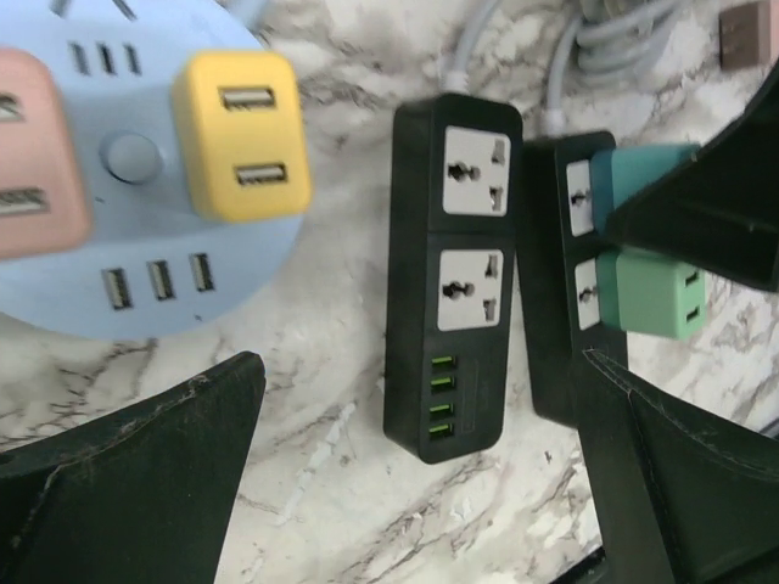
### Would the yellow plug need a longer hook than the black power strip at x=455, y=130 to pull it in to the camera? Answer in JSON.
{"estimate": "no"}

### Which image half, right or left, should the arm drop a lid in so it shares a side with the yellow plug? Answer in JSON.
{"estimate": "left"}

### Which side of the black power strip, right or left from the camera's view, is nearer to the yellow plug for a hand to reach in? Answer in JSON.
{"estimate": "left"}

